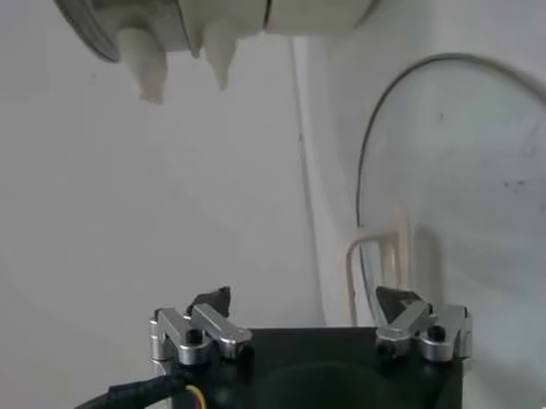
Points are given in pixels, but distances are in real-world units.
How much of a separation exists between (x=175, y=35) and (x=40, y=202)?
454mm

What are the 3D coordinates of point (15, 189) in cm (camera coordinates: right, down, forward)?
(-40.4, -2.3, 58.1)

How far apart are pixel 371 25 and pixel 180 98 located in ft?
1.22

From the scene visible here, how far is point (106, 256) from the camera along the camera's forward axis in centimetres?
61.3

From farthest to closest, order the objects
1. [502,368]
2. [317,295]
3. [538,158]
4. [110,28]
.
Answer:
1. [317,295]
2. [110,28]
3. [502,368]
4. [538,158]

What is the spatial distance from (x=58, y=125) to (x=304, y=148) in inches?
15.32

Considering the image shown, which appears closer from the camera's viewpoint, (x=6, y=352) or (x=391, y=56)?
(x=391, y=56)

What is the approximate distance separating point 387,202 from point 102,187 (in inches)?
18.44

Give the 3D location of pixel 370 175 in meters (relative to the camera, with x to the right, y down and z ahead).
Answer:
(0.092, -0.027, 0.340)

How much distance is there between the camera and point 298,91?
1.963 ft

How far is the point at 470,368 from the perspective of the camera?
8.85 inches

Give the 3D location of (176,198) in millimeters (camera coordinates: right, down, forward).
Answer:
(-160, -10, 612)

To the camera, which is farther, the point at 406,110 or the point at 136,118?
the point at 136,118

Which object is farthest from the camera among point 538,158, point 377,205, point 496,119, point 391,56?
point 377,205

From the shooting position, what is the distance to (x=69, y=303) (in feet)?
2.02

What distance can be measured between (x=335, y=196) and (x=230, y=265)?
0.26 m

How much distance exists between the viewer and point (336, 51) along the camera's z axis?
1.281ft

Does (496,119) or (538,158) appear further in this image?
(496,119)

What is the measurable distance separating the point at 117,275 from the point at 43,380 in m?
0.23

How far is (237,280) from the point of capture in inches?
25.45

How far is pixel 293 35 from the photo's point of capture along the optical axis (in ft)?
0.97

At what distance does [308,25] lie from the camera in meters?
0.28

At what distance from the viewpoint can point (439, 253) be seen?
0.24 metres
